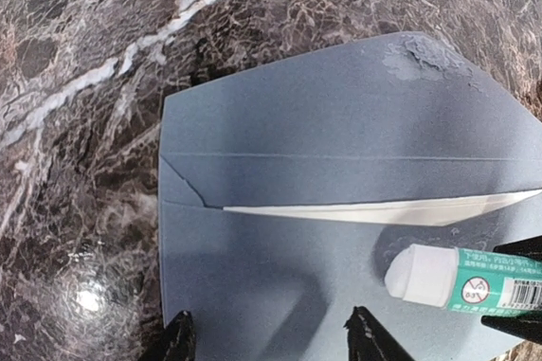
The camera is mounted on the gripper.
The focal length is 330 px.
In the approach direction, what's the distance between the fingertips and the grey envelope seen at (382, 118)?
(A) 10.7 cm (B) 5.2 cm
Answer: (B)
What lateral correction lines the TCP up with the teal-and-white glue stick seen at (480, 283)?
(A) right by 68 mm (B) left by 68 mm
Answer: (A)
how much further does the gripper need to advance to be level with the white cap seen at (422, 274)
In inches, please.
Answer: 0.3 in
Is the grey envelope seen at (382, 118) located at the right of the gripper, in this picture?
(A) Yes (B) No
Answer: (A)
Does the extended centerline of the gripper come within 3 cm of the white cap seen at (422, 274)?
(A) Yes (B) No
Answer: (B)
